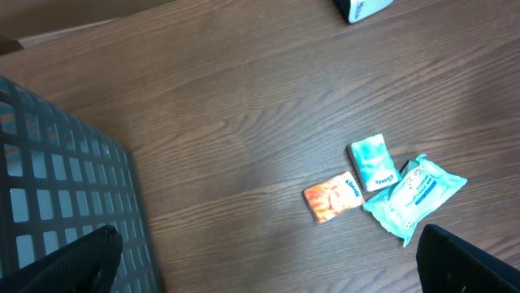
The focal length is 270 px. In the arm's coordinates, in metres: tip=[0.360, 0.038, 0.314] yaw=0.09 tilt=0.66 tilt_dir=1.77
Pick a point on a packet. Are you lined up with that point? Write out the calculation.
Packet: at (405, 203)
Where the gripper would land if it went straight down: (277, 209)
Gap right in the picture ≈ 0.179 m
Gap up in the picture ≈ 0.011 m
Picture right, in the arm's axes = (cos(yaw), sin(yaw)) = (cos(0.09), sin(0.09)) = (0.996, 0.090)
Picture up, in the arm's axes = (-sin(yaw), cos(yaw)) = (-0.090, 0.996)
Move = gap right × picture right + gap up × picture up = 0.179 × (0.996, 0.090) + 0.011 × (-0.090, 0.996) = (0.177, 0.027) m
Goal = tip + move = (0.360, 0.038) + (0.177, 0.027) = (0.537, 0.065) m
Length of the move = √(0.177² + 0.027²) = 0.179 m
Lined up (within 0.02 m)? 0.179 ≥ 0.02, so no
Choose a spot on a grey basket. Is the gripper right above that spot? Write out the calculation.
Grey basket: at (69, 187)
Where the gripper would land if it went straight down: (277, 209)
Gap right in the picture ≈ -0.199 m
Gap up in the picture ≈ 0.024 m
Picture right, in the arm's axes = (cos(yaw), sin(yaw)) = (cos(0.09), sin(0.09)) = (0.996, 0.090)
Picture up, in the arm's axes = (-sin(yaw), cos(yaw)) = (-0.090, 0.996)
Move = gap right × picture right + gap up × picture up = -0.199 × (0.996, 0.090) + 0.024 × (-0.090, 0.996) = (-0.200, 0.006) m
Goal = tip + move = (0.360, 0.038) + (-0.200, 0.006) = (0.160, 0.044) m
Length of the move = √((-0.200)² + 0.006²) = 0.200 m
Lined up (within 0.02 m)? 0.200 ≥ 0.02, so no
